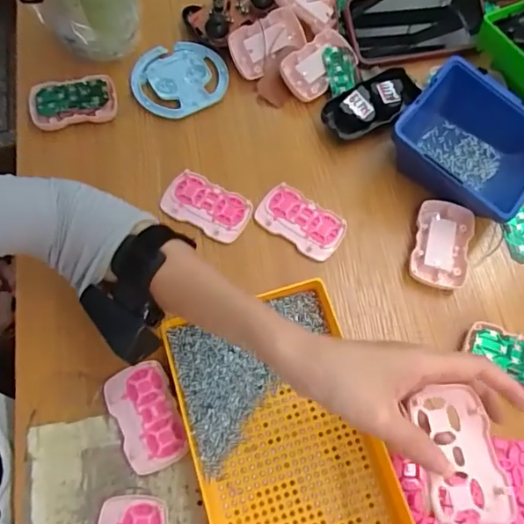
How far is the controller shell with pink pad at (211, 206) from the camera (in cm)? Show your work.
Edges: (167, 187), (245, 227)
Actual size ≈ 8.8 cm
Size in pixels = √((245 − 167)² + (227 − 187)²) = 88 px
Focal length ≈ 500 px
Distance from the camera = focal length × actual size ÷ size in pixels = 500 × 8.8 ÷ 88 = 50.0 cm
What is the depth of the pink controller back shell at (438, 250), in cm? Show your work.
Edges: (449, 202), (433, 287)
Actual size ≈ 8.6 cm
Size in pixels = √((449 − 433)² + (287 − 202)²) = 86 px
Distance from the camera = focal length × actual size ÷ size in pixels = 500 × 8.6 ÷ 86 = 50.0 cm
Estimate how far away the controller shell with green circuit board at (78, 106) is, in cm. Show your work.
Edges: (28, 109), (116, 94)
Actual size ≈ 9.7 cm
Size in pixels = √((116 − 28)² + (109 − 94)²) = 89 px
Distance from the camera = focal length × actual size ÷ size in pixels = 500 × 9.7 ÷ 89 = 54.5 cm
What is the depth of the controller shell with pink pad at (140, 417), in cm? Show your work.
Edges: (128, 366), (163, 468)
Actual size ≈ 9.2 cm
Size in pixels = √((163 − 128)² + (468 − 366)²) = 108 px
Distance from the camera = focal length × actual size ÷ size in pixels = 500 × 9.2 ÷ 108 = 42.6 cm
